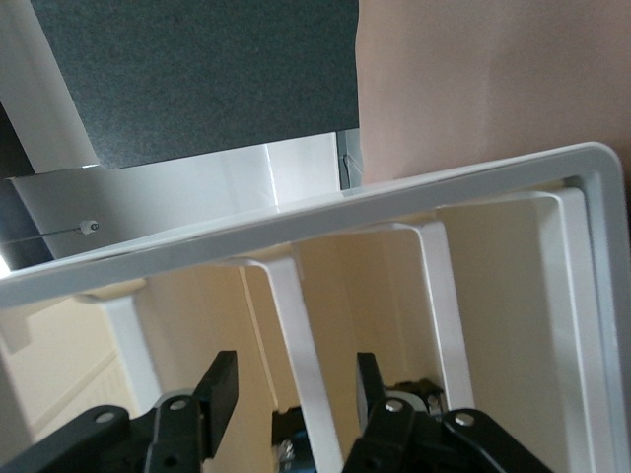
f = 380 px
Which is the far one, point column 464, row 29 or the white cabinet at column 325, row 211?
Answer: point column 464, row 29
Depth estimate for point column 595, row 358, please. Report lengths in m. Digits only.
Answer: 0.182
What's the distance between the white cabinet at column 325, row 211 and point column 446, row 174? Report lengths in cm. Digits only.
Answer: 5.5
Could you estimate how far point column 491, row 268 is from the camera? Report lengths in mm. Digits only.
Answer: 250
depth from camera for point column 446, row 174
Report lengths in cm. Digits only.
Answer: 16.2
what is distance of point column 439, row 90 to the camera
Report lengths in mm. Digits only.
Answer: 330
